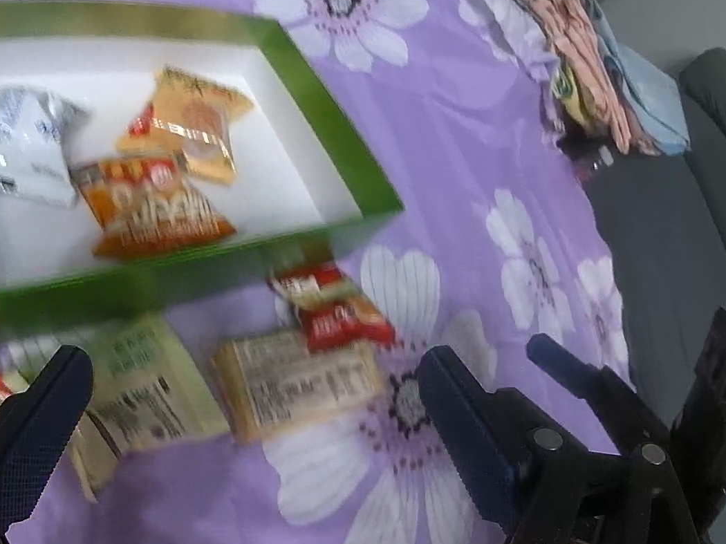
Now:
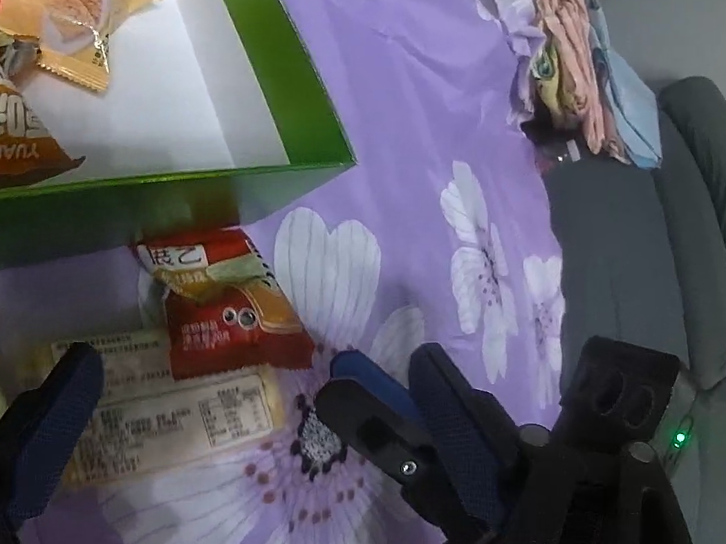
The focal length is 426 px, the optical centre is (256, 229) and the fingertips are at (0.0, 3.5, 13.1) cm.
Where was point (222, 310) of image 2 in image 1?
[335, 310]
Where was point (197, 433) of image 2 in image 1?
[327, 394]
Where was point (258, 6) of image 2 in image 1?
[318, 100]
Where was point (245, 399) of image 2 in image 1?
[355, 371]
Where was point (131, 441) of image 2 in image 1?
[287, 399]
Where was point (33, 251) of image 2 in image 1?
[213, 286]
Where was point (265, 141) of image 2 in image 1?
[342, 202]
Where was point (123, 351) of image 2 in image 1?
[275, 342]
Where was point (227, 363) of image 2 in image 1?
[342, 342]
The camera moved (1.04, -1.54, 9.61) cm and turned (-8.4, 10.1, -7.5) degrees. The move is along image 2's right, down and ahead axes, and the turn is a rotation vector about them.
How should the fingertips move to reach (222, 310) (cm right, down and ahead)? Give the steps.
Match in image 1: (335, 310)
Lens distortion: small
With the camera's turn undone = (335, 310) rotated by (8.4, -10.1, 7.5) degrees = (252, 250)
Parallax in y = 250 − 310 = -60 px
Pixels from centre = 250 − 229 = 21 px
Depth = (focal length × move down − pixels from centre × move ahead) ÷ parallax = (426 × (-1.54) − 21 × 9.61) ÷ (-60) = (-656.04 − 201.81) ÷ (-60) = -857.85 ÷ (-60) = 14.3 cm
Right of the camera = (x − centre x) × depth ÷ focal length = (222 − 256) × 14.3 ÷ 426 = -1.1 cm
Down from the camera = (y − centre y) × depth ÷ focal length = (310 − 229) × 14.3 ÷ 426 = 2.7 cm
From the fingertips = (right, down, depth) − fingertips = (-1.1, 2.7, 14.3) − (0.0, 3.5, 13.1) = (-1.1, -0.8, 1.2) cm
Is that point where the fingertips would close? maybe
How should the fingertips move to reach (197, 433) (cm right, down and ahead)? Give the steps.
Match in image 1: (327, 394)
Lens distortion: large, but it mostly cancels out here
With the camera's turn undone = (327, 394) rotated by (8.4, -10.1, 7.5) degrees = (233, 327)
Parallax in y = 327 − 433 = -106 px
Pixels from centre = 327 − 229 = 98 px
Depth = (focal length × move down − pixels from centre × move ahead) ÷ parallax = (426 × (-1.54) − 98 × 9.61) ÷ (-106) = (-656.04 − 941.78) ÷ (-106) = -1597.82 ÷ (-106) = 15.1 cm
Right of the camera ≈ -2.3 cm
Down from the camera ≈ 8.0 cm
From the fingertips = (right, down, depth) − fingertips = (-2.3, 8.0, 15.1) − (0.0, 3.5, 13.1) = (-2.3, 4.5, 2.0) cm
Is that point where the fingertips would close? no
